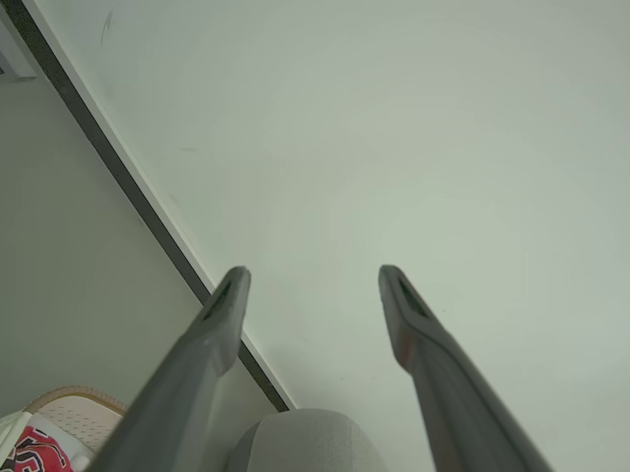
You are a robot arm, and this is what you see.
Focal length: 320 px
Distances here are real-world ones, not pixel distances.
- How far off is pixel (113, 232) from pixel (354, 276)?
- 55.6 centimeters.
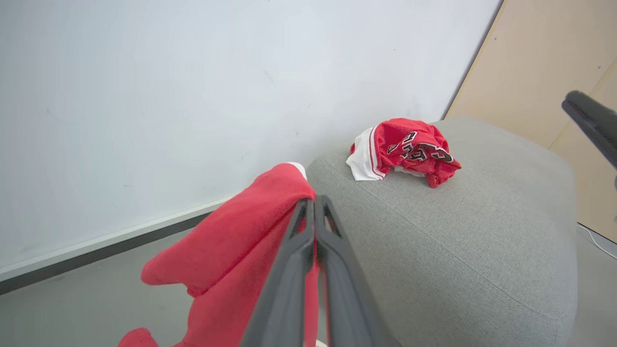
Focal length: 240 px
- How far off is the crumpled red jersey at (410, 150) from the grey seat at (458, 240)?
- 18.2 centimeters.
